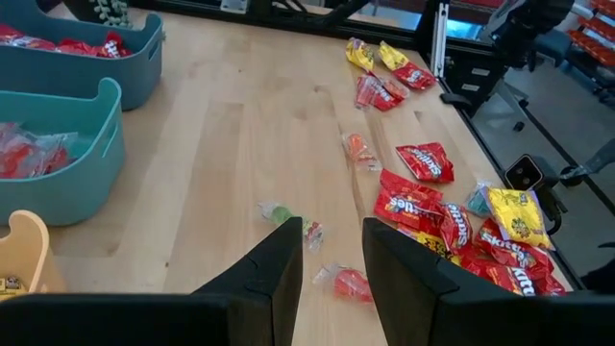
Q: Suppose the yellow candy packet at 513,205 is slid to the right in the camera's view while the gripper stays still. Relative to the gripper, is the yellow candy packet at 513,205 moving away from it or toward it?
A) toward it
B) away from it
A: B) away from it
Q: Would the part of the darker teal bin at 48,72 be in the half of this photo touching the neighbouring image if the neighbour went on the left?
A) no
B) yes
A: B) yes
